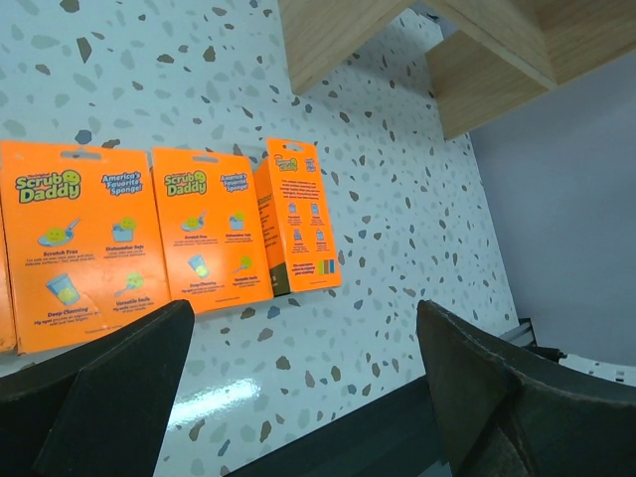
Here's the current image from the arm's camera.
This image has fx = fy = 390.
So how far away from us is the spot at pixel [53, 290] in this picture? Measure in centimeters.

26.8 cm.

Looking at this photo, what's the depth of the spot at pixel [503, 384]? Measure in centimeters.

7.9 cm.

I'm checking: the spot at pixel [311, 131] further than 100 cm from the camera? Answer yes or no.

No.

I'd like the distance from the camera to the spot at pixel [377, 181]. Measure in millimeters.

610 mm.

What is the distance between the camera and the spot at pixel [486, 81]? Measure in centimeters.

72.1 cm.

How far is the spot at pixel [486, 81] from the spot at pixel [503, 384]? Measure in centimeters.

76.9 cm.

